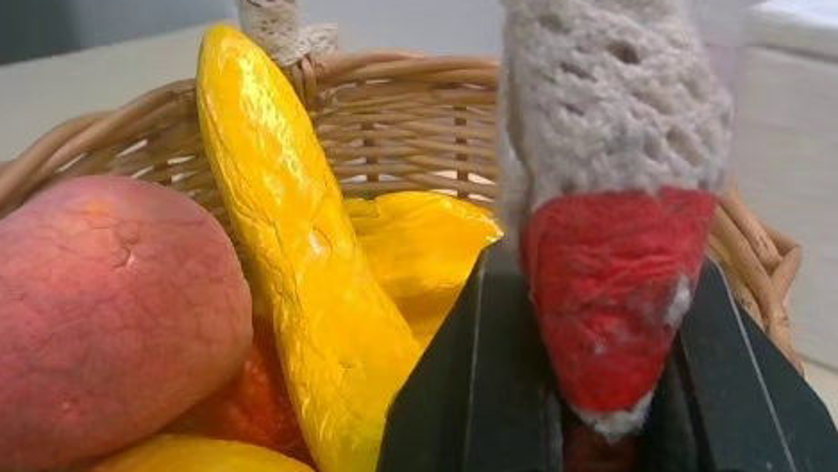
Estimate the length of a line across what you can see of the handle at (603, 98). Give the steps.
True size ≈ 2.0 cm
Edge pixels: (502, 99), (730, 97)
Size in the image = sqrt((730 - 502)^2 + (99 - 97)^2) = 228 px
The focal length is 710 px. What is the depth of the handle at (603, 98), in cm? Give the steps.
Depth = focal length * true size / size in the image = 710 * 2.0 / 228 = 6.2 cm
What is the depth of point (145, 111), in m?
0.225
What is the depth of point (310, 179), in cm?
20.1
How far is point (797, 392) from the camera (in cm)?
6.3
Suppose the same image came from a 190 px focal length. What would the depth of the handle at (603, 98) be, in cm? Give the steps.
Depth = focal length * true size / size in the image = 190 * 2.0 / 228 = 1.7 cm
